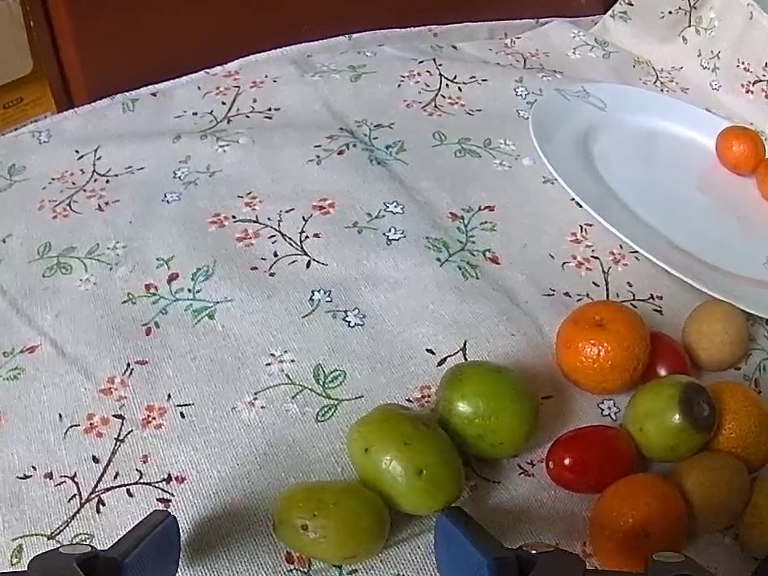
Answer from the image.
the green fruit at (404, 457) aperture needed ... 2.5cm
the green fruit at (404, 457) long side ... 3.6cm
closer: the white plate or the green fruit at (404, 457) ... the green fruit
